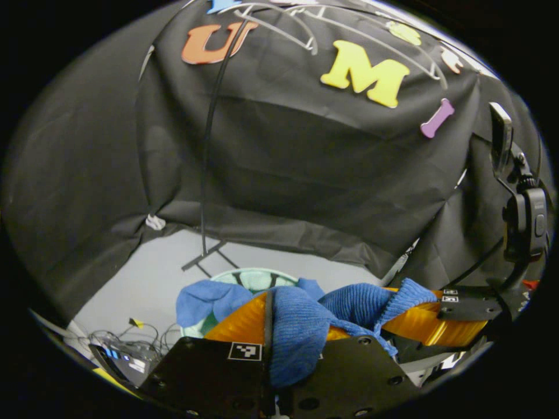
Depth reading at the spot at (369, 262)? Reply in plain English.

The distance from the camera to the spot at (369, 262) is 104.4 centimeters.

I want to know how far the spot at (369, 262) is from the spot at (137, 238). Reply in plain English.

Going straight from the spot at (369, 262) to the spot at (137, 238) covers 141.6 centimeters.

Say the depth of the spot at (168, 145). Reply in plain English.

Along the camera's viewing axis, the spot at (168, 145) is 69.8 centimeters out.

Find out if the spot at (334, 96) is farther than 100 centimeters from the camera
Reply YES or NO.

NO

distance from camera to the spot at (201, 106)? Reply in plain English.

From the viewpoint of this photo, the spot at (201, 106) is 58.7 centimeters away.

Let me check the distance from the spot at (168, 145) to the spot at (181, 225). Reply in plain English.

Measured in 3D, the distance from the spot at (168, 145) to the spot at (181, 225) is 51.9 centimeters.

